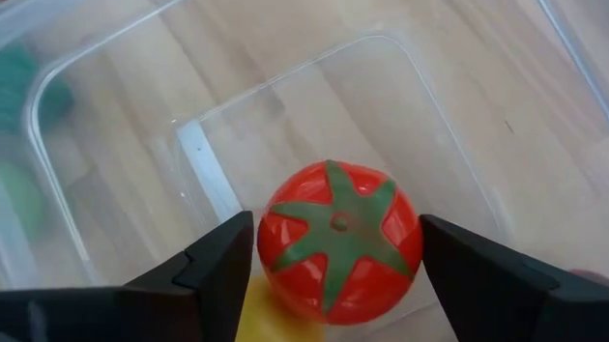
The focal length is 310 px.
Q1. Find the distance between the point at (364, 185) and the camera. Answer in m.
A1. 0.094 m

Q2. Would you say the point at (518, 169) lies more than 0.1 m from where the camera is? Return a boolean.
A2. true

Q3. Check whether the distance from the camera to the point at (592, 137) exceeds 0.096 m. Return a boolean.
A3. true

Q4. In three-dimensional space, how far apart are the point at (364, 185) and the point at (410, 142) (m)?
A4. 0.058 m

Q5. Estimate the distance that separates the point at (592, 137) and the point at (113, 228). Answer in m.
A5. 0.221 m

Q6. I want to know how far the point at (105, 258) is from the camera. Answer in m.
A6. 0.149 m

